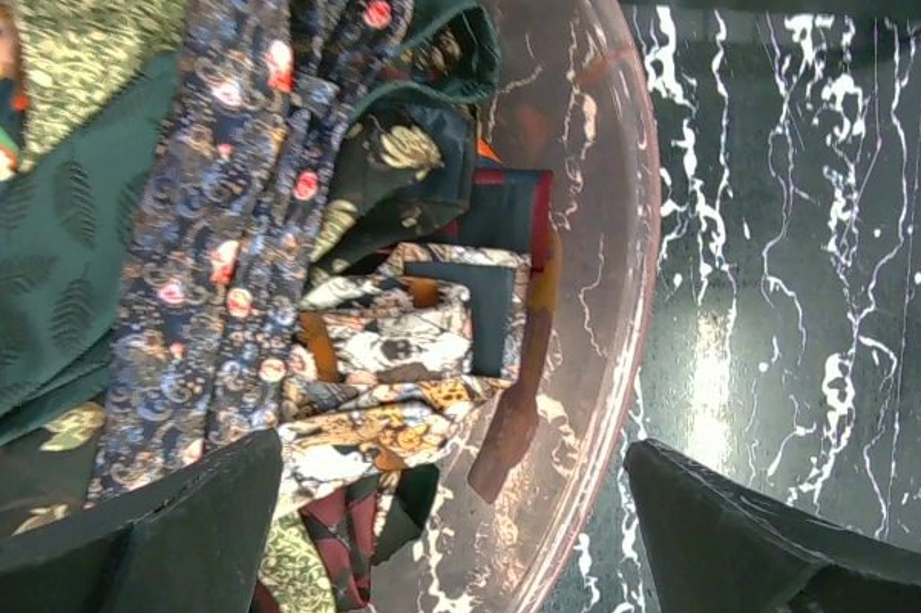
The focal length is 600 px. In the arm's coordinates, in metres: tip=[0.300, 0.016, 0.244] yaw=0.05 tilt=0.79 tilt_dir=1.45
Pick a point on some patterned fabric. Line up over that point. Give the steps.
Patterned fabric: at (212, 288)
Where the gripper would land: (415, 389)
Offset right in the picture ≈ -0.085 m
Offset up in the picture ≈ 0.044 m
Picture right, in the arm's axes = (cos(yaw), sin(yaw)) = (cos(0.05), sin(0.05)) = (0.999, 0.050)
Picture up, in the arm's axes = (-sin(yaw), cos(yaw)) = (-0.050, 0.999)
Move = offset right × picture right + offset up × picture up = -0.085 × (0.999, 0.050) + 0.044 × (-0.050, 0.999) = (-0.087, 0.040) m
Goal = tip + move = (0.300, 0.016) + (-0.087, 0.040) = (0.213, 0.056) m
Length of the move = √((-0.087)² + 0.040²) = 0.096 m
Lined up to begin with (within 0.02 m)? 0.096 ≥ 0.02, so no
